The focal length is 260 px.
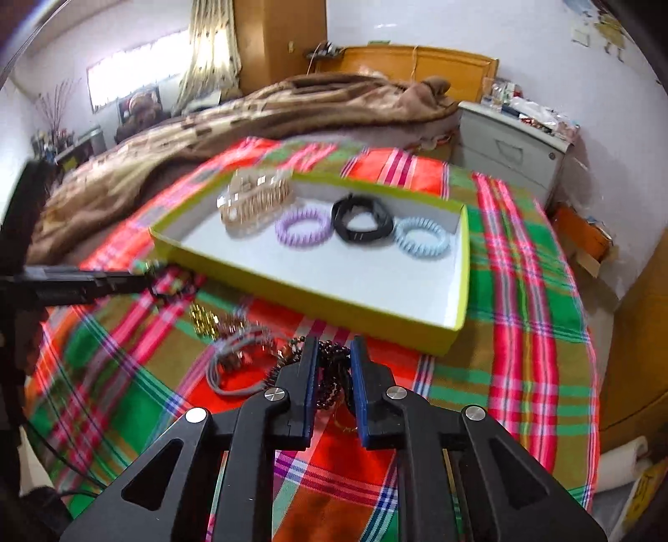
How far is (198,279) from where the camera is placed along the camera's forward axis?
0.672 ft

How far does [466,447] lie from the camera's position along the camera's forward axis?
5.2 cm

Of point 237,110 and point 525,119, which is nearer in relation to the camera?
point 525,119

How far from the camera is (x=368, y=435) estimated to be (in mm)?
63

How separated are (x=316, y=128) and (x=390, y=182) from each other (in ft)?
1.23

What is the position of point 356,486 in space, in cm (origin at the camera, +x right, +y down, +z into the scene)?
(1.2, 10.7, 10.1)

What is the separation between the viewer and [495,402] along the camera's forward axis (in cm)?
12.7

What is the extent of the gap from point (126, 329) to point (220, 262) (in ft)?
0.37

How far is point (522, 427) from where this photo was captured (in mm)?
110

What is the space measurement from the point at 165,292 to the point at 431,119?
0.81 m

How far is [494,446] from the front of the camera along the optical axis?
48 millimetres

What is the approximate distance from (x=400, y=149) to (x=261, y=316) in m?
0.71

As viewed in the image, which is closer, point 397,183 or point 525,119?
point 397,183

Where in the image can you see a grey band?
(234,367)

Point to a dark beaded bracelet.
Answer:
(331, 375)

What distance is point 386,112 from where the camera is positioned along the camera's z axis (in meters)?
0.64

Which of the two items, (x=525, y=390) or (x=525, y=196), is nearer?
(x=525, y=390)

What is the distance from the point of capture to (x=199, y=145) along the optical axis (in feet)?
1.66

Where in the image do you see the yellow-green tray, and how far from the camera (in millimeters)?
(317, 302), 157 millimeters

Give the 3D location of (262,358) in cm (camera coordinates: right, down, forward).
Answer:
(-4.5, 5.0, 15.6)
